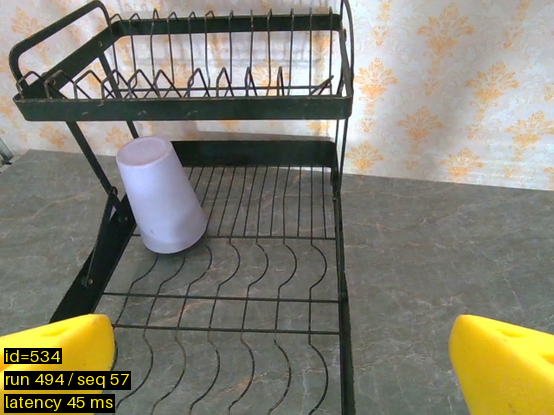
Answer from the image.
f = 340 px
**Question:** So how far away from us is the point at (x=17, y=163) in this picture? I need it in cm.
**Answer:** 63.4

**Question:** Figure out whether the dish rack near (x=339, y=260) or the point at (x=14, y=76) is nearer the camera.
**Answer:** point at (x=14, y=76)

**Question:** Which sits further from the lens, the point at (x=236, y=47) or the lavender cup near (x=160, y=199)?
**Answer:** point at (x=236, y=47)

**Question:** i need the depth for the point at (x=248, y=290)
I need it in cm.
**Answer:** 39.1

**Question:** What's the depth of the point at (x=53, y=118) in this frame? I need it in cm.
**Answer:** 26.7

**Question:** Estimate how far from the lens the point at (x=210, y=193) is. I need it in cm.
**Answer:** 52.7

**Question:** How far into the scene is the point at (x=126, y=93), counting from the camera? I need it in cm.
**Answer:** 52.6

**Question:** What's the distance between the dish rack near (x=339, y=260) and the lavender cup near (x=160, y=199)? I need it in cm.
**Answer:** 21.1

